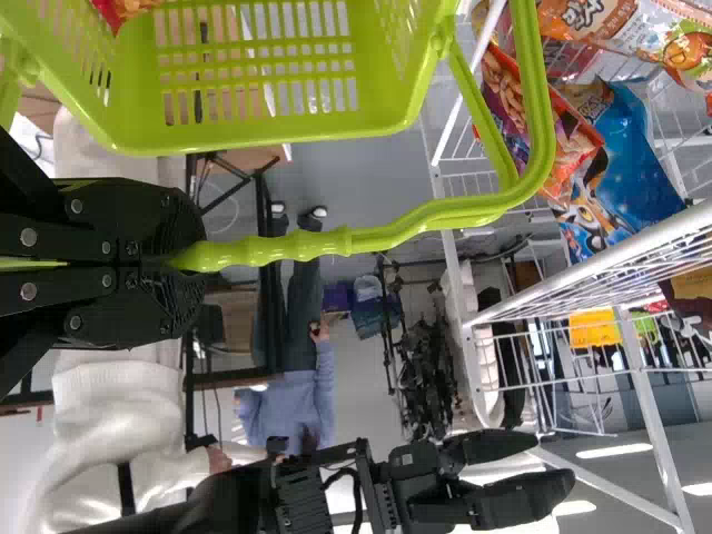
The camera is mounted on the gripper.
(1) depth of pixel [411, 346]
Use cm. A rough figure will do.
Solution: 289cm.
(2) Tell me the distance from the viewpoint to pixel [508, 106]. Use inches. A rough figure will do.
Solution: 19in.
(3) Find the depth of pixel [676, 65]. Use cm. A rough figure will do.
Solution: 38cm.
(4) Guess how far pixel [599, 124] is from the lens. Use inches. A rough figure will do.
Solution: 20in.
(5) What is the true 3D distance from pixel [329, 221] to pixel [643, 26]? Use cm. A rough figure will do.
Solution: 218cm.
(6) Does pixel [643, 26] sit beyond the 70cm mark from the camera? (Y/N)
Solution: N.
